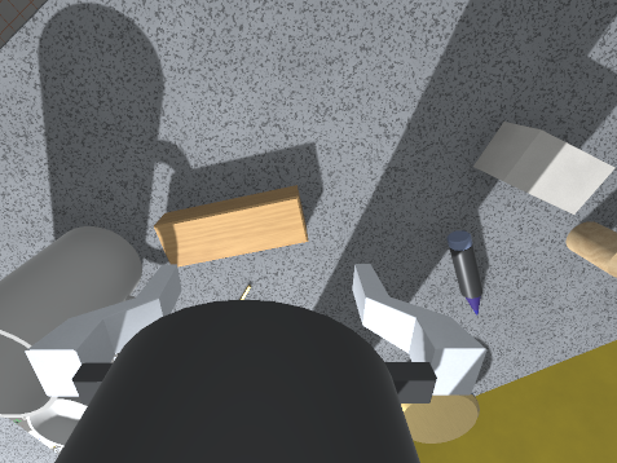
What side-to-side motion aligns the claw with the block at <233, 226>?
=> left by 3.2 centimeters
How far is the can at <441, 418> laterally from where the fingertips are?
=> right by 16.4 centimeters
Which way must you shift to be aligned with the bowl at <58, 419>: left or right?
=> left
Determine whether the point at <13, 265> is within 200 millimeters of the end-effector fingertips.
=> no
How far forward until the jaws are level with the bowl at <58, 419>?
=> around 9.7 centimeters
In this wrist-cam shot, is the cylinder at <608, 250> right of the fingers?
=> yes
